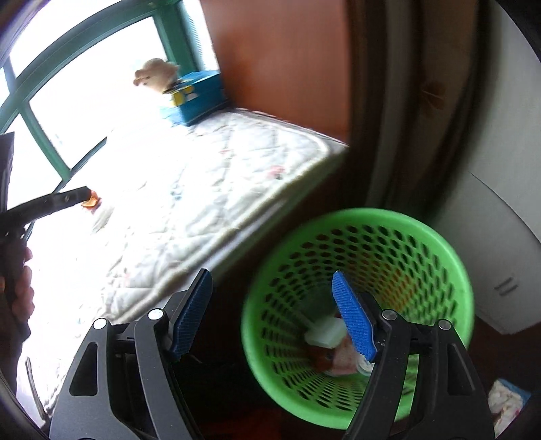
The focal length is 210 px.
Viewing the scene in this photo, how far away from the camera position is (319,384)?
0.709 feet

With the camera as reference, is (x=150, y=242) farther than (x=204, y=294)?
Yes

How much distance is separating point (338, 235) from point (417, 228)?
4.44 inches

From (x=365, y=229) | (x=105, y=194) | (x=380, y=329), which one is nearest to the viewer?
(x=380, y=329)

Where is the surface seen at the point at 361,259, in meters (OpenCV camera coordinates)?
(0.145, 0.066, 0.314)

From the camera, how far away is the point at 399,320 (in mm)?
66

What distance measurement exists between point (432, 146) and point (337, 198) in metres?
0.355

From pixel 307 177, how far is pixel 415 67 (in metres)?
0.404

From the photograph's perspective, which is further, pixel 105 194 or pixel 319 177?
pixel 105 194

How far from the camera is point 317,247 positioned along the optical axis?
0.291 m

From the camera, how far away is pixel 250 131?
319 millimetres

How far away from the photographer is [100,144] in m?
0.544

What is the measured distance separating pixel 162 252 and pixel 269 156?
17.8cm

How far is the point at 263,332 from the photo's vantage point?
214 millimetres

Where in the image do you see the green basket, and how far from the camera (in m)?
(440,244), 0.192 m

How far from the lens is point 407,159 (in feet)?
1.641

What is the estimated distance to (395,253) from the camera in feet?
0.888

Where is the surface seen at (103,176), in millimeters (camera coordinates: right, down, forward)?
(-413, -103, 379)
